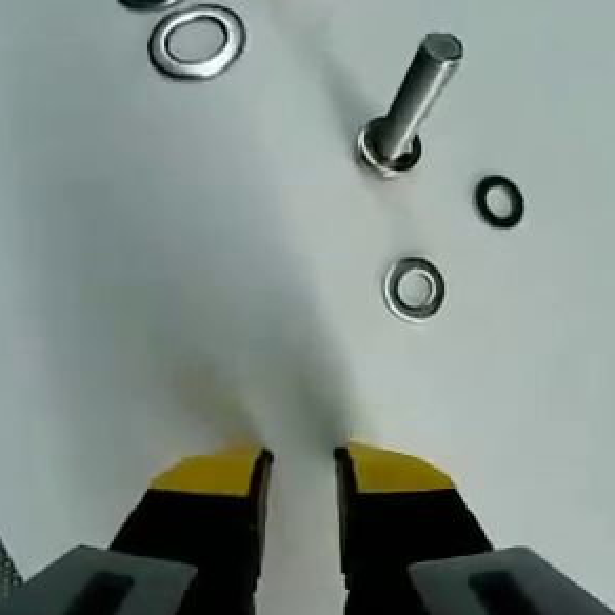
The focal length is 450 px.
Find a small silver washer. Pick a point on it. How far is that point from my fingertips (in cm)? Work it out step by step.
Where the fingertips would meet: at (321, 433), depth ≈ 12.8 cm
Small silver washer: at (415, 287), depth ≈ 13.1 cm
Ahead = object depth − fingertip depth = 13.1 − 12.8 = 0.3 cm
Right of the fingertips ≈ 2.9 cm
Down from the fingertips ≈ -4.4 cm
Distance = √(ahead² + right² + down²) = √(0.3² + 2.9² + (-4.4)²) = 5.3 cm
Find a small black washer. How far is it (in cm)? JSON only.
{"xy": [498, 199], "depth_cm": 13.7}
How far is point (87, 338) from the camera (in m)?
0.127
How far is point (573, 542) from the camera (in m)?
0.112
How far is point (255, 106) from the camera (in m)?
0.142
